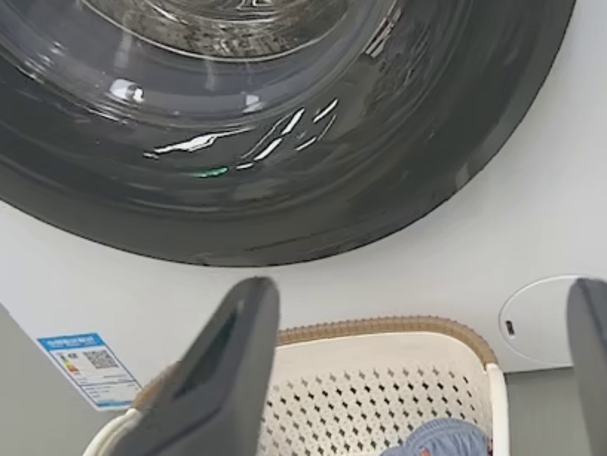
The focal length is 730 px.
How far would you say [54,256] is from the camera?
589 mm

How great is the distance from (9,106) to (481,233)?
31.5 cm

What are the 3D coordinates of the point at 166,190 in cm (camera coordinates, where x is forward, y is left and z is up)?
(48.1, 8.6, 2.4)

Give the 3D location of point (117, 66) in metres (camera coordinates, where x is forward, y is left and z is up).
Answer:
(0.497, 0.122, 0.107)

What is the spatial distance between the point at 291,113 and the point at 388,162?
0.070 metres

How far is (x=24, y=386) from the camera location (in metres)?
0.835

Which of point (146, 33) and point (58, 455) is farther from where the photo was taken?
point (58, 455)

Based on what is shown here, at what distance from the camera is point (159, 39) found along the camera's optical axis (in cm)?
49.2

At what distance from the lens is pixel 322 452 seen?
2.022 feet

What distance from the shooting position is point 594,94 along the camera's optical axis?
0.407 metres

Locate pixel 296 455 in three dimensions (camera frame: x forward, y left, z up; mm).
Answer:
(622, 5, -186)

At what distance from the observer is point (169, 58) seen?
0.496 metres

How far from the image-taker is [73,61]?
49.0 centimetres

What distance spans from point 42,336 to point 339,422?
268mm

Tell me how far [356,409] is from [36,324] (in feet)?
0.923

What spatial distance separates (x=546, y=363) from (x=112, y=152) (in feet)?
1.198

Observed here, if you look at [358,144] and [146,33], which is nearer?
[358,144]

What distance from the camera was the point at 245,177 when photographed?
1.506ft

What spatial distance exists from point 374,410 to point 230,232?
0.645 feet

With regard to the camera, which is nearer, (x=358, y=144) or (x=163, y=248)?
(x=358, y=144)

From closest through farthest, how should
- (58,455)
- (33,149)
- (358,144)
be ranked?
1. (358,144)
2. (33,149)
3. (58,455)

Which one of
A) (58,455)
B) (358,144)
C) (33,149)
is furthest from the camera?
(58,455)

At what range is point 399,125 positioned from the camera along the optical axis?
405mm
